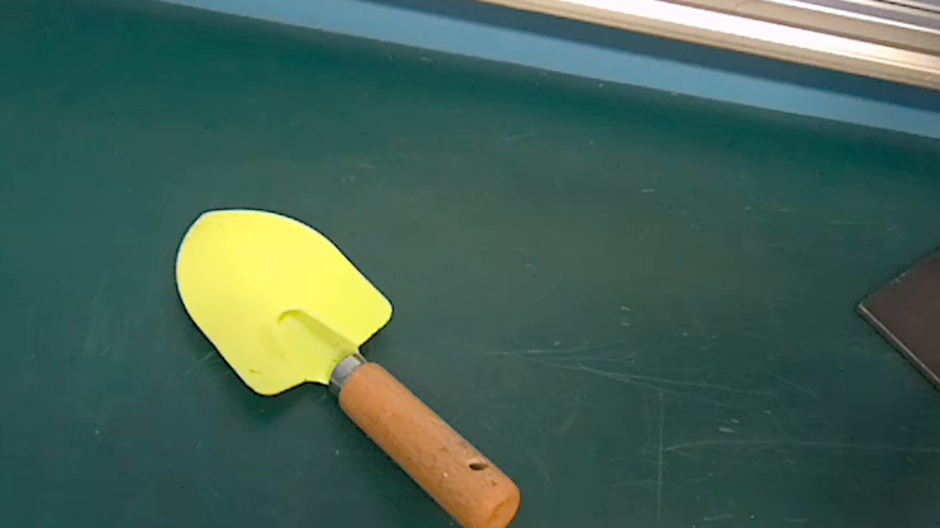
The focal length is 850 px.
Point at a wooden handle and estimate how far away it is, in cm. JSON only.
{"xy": [409, 431], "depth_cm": 31.1}
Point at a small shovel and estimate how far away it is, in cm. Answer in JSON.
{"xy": [283, 304], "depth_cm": 35.9}
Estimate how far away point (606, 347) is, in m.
0.374
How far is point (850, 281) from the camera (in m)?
0.418
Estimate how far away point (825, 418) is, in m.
0.368
